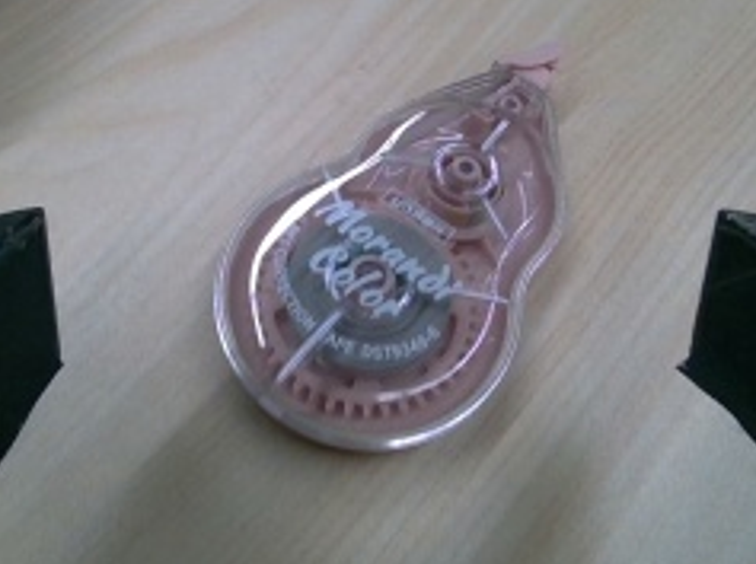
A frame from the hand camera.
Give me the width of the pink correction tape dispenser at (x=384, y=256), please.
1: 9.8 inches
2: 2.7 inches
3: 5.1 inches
2
